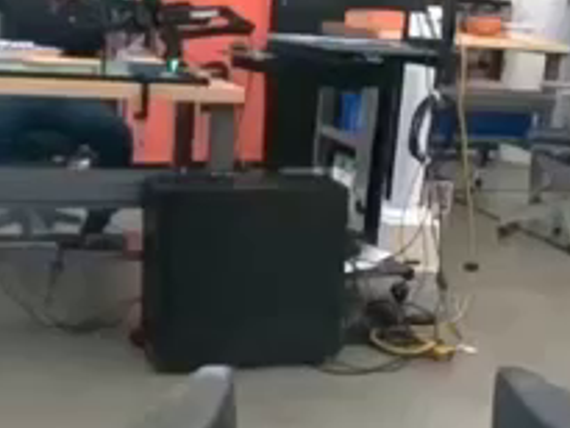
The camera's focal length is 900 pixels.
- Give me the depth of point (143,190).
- ~2.74 metres
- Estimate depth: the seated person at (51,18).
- ~2.70 metres
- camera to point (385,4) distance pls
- ~3.23 metres
